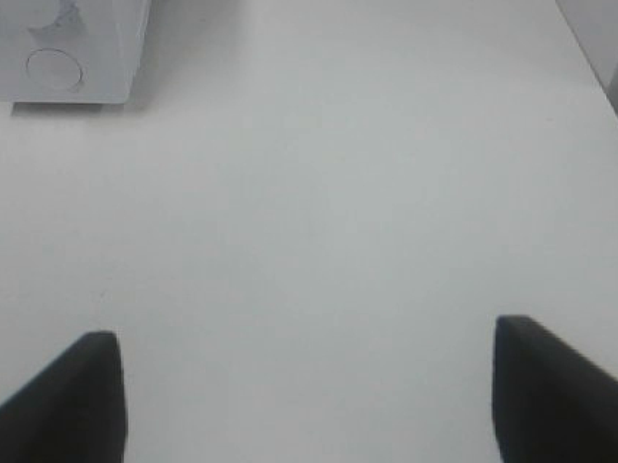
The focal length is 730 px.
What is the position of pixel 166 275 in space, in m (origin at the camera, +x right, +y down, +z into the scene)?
(-0.084, 0.026, 0.433)

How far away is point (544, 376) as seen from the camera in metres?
0.096

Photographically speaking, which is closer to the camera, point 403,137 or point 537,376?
point 537,376

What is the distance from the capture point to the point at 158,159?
1.618 feet

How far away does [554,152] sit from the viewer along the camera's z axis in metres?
0.520

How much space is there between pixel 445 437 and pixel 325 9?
15.10 inches

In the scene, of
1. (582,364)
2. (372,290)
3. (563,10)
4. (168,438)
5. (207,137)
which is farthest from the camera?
(563,10)

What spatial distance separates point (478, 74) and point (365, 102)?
100mm

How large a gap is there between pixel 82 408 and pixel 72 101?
438 mm

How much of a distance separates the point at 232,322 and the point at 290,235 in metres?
0.072

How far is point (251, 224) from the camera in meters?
0.461

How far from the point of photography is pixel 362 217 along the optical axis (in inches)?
18.54

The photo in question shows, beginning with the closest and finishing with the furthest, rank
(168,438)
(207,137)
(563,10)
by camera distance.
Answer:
(168,438) < (207,137) < (563,10)

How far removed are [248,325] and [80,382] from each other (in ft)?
1.027

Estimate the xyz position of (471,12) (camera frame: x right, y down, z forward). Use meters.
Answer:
(0.142, -0.191, 0.628)

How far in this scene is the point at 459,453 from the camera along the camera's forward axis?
0.375 metres

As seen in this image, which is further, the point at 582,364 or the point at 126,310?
the point at 126,310

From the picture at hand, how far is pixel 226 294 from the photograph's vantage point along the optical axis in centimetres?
42.7

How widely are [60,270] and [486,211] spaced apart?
0.883 ft

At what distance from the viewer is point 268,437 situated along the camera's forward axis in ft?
1.229

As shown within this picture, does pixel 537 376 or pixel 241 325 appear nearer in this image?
pixel 537 376

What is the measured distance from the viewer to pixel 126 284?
16.83 inches

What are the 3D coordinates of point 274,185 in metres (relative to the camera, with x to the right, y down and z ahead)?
(-0.023, -0.031, 0.484)
